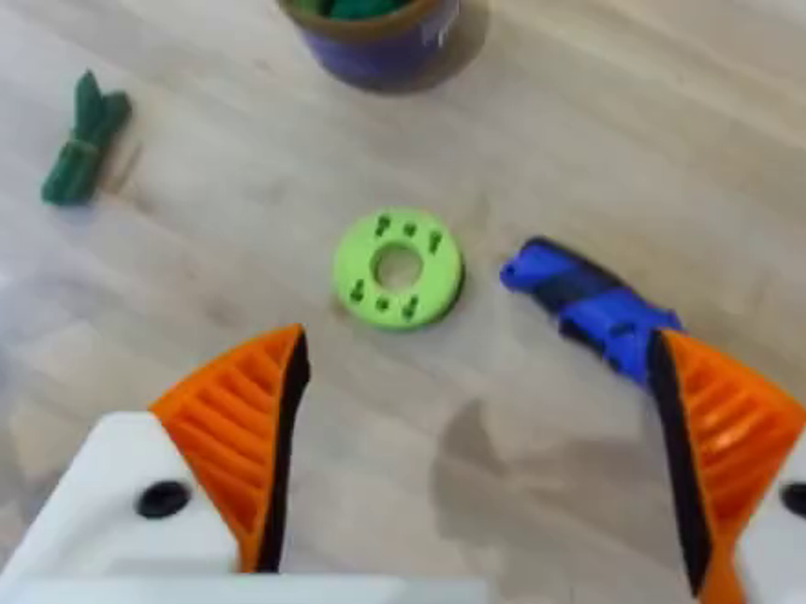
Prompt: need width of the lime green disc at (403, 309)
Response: 8.9 cm

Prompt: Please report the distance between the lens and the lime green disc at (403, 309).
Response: 46.0 cm

